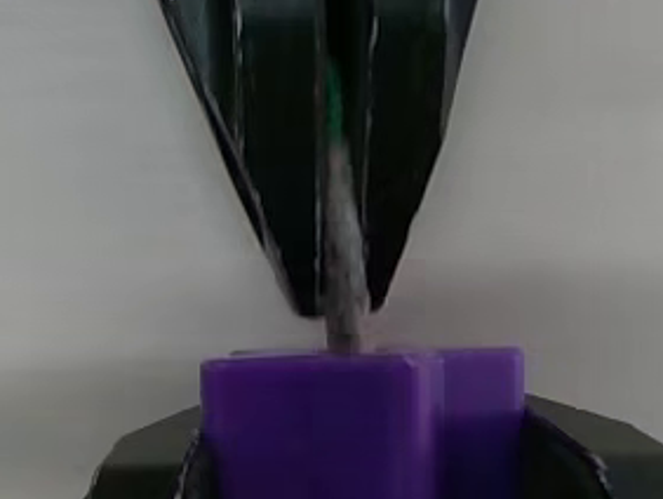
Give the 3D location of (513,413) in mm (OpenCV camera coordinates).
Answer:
(18, 16, 89)

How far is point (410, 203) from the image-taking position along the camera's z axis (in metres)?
0.092

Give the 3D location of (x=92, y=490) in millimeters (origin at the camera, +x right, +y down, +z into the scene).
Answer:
(-19, 19, 72)

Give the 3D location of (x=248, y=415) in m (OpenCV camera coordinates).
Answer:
(-0.008, 0.015, 0.084)

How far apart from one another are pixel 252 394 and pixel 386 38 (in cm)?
3.3

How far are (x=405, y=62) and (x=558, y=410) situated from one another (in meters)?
0.036

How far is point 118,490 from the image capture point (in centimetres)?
7.2

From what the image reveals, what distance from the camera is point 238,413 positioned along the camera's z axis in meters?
0.084

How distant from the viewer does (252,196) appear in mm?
90

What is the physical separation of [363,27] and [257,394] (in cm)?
3.4

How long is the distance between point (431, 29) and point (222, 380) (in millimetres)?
36

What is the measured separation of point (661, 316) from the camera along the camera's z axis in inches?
4.38

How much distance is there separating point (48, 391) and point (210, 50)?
0.146 feet

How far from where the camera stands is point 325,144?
0.293ft

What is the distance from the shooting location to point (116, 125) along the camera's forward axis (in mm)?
108

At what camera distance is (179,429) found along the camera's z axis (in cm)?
8.9

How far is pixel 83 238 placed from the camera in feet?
0.349

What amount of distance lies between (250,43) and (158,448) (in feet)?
0.119
